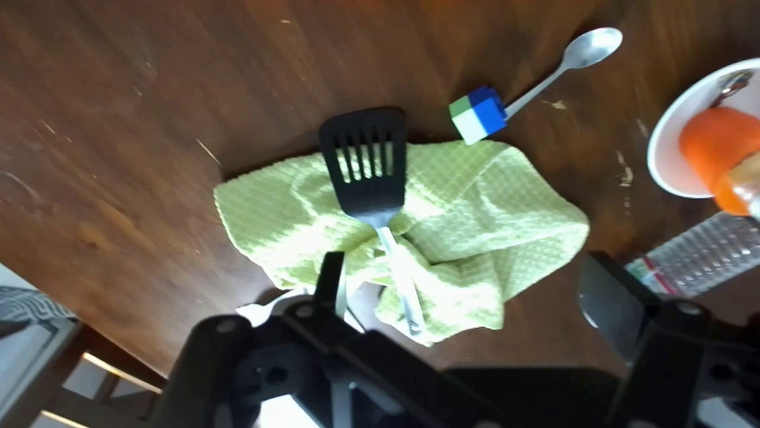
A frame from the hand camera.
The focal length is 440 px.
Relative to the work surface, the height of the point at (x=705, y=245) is 23 mm.
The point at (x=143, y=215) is 0 mm above the work surface.
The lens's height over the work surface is 399 mm.
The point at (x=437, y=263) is 25 mm above the work surface.
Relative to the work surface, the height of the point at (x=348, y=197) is 43 mm.
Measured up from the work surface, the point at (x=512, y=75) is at 0 mm.
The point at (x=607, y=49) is 15 mm above the work surface.
